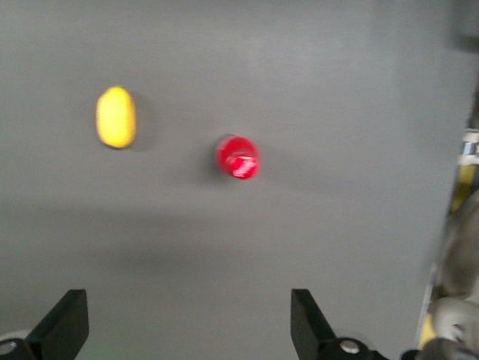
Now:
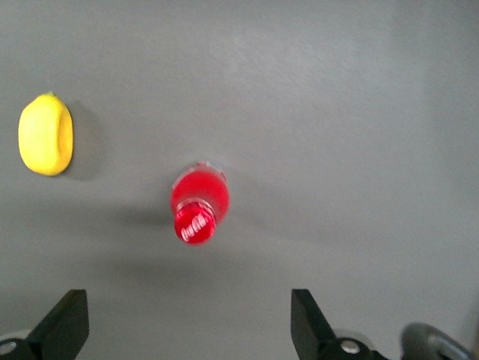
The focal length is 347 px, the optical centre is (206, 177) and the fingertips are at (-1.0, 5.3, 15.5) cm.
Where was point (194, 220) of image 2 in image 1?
[242, 165]
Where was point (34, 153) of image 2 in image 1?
[109, 130]
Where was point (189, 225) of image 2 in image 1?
[239, 168]
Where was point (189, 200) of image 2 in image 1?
[236, 153]
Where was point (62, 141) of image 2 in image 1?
[129, 121]
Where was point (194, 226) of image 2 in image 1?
[242, 168]
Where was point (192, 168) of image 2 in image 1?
[227, 137]
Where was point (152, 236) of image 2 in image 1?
[194, 192]
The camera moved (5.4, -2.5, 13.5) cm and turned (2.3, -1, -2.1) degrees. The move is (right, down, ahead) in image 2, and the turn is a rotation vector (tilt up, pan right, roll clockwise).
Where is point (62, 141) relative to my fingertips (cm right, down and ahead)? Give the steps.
Match in image 1: (129, 121)
Lens distortion: small
Without the rotation = (129, 121) rotated by (-2.3, 1, 2.1) degrees = (138, 133)
Shift in x = 138 - 62 = 76 px
Pixels from centre = 138 - 206 = -68 px
Depth = (focal length * move right - pixels from centre * move ahead) / shift = (347 * 5.4 - (-68) * 13.5) / 76 = (1873.8 - (-918)) / 76 = 2791.8 / 76 = 36.7 cm
Right of the camera ≈ -15.4 cm
Down from the camera ≈ -3.8 cm
Offset = (right, down, depth) - fingertips = (-15.4, -3.8, 36.7) - (-1.0, 5.3, 15.5) = (-14.4, -9.1, 21.2) cm
Between the fingers? no
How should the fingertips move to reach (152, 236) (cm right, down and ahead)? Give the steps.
Match in image 1: (194, 192)
Lens distortion: small
Without the rotation = (194, 192) rotated by (-2.3, 1, 2.1) degrees = (199, 206)
Shift in x = 199 - 152 = 47 px
Pixels from centre = 199 - 206 = -7 px
Depth = (focal length * move right - pixels from centre * move ahead) / shift = (347 * 5.4 - (-7) * 13.5) / 47 = (1873.8 - (-94.5)) / 47 = 1968.3 / 47 = 41.9 cm
Right of the camera = (x - centre x) * depth / focal length = (152 - 206) * 41.9 / 347 = -6.5 cm
Down from the camera = (y - centre y) * depth / focal length = (236 - 177) * 41.9 / 347 = 7.1 cm
Offset = (right, down, depth) - fingertips = (-6.5, 7.1, 41.9) - (-1.0, 5.3, 15.5) = (-5.5, 1.8, 26.4) cm
Between the fingers? no
